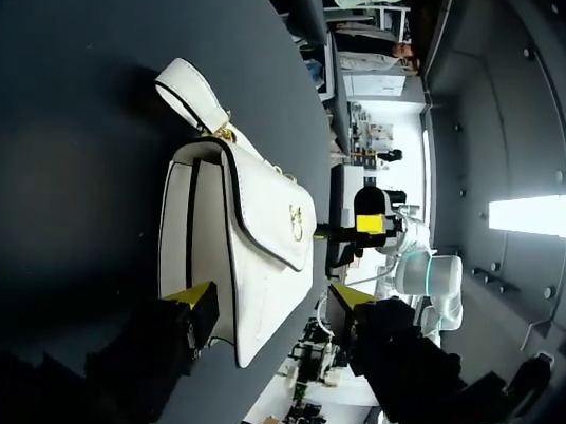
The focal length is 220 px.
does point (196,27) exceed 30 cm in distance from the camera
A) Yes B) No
B
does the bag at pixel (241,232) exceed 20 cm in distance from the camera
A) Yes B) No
B
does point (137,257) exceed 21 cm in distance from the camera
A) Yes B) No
B
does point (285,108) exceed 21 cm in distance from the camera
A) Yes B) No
A
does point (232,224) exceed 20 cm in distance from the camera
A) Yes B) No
B
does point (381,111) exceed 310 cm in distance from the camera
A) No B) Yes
B
